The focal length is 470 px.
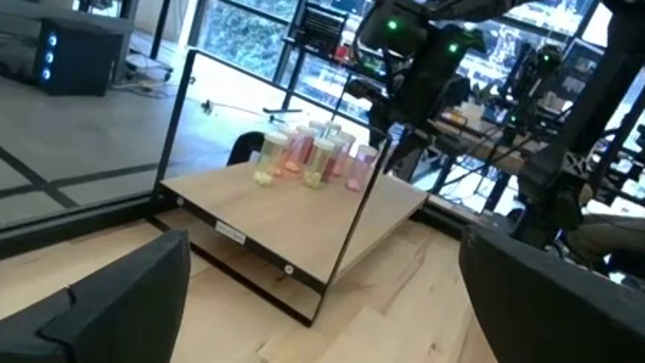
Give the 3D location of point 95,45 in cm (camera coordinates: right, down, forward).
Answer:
(-122.5, -73.4, 238.0)

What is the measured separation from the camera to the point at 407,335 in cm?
46.2

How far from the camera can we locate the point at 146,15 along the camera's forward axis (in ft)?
9.976

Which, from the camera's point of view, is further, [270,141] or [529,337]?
[270,141]

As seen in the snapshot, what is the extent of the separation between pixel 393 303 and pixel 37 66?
8.089 ft

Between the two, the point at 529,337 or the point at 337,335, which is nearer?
the point at 529,337

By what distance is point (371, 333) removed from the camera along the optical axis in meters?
0.441

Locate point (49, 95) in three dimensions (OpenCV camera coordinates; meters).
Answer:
(-1.461, -0.460, 2.346)

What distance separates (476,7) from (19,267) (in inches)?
21.55

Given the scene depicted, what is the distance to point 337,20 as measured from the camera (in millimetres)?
3231

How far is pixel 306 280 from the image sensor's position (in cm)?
40.7

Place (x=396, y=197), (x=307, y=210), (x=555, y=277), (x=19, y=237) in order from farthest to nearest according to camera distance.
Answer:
1. (x=396, y=197)
2. (x=307, y=210)
3. (x=19, y=237)
4. (x=555, y=277)

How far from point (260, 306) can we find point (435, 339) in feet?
0.605

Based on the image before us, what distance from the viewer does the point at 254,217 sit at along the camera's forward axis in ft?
1.506

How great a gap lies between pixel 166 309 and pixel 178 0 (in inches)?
136.70

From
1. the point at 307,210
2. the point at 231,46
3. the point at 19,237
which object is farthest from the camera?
the point at 231,46

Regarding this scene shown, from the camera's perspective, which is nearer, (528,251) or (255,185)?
(528,251)

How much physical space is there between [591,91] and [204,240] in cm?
56.8

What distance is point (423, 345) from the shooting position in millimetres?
458

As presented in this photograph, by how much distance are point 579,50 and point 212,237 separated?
95.98 inches

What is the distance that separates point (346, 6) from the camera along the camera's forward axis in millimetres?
3361

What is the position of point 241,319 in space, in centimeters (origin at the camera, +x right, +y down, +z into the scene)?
(-6.8, 11.5, 38.6)

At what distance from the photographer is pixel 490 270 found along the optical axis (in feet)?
0.312
